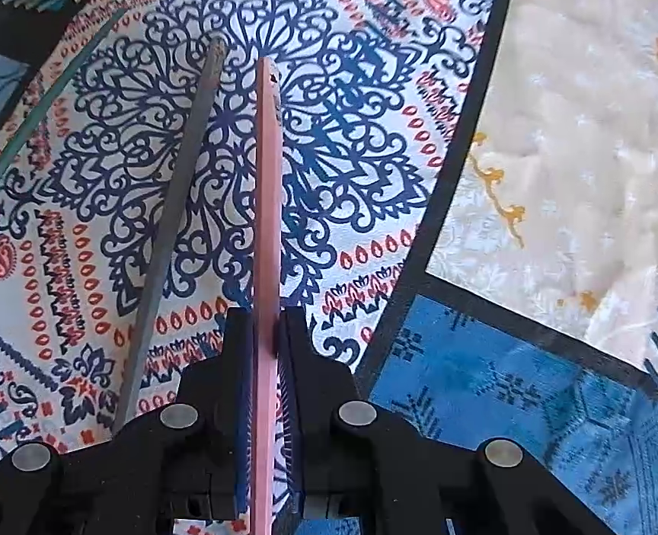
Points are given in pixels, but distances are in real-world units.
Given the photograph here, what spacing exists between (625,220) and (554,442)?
83 millimetres

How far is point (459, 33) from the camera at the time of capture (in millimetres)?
166

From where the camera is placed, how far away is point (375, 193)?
0.502ft

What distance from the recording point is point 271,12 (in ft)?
0.539

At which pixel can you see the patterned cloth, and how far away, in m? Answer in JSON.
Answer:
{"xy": [614, 129], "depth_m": 0.160}

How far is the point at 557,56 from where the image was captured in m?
0.165

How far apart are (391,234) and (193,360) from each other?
2.94 inches

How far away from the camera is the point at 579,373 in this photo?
0.143m

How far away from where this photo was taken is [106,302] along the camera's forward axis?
0.145 metres

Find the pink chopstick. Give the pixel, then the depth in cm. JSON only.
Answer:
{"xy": [266, 175], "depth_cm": 13.4}

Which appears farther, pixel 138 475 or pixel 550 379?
pixel 550 379

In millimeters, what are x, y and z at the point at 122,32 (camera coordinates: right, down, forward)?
(-84, -96, 163)

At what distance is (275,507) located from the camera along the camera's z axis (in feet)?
0.442

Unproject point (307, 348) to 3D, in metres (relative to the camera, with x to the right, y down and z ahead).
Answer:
(-0.005, 0.018, 0.104)

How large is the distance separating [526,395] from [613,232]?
67 mm

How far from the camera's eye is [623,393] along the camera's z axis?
0.467ft

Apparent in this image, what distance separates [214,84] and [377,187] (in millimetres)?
71

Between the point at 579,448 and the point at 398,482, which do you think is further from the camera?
the point at 579,448

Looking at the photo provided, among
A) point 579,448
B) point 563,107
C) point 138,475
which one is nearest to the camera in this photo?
point 138,475
